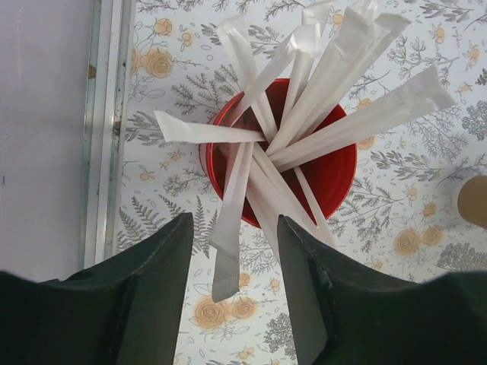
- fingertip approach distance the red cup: 8.0 cm
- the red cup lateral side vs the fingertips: Right
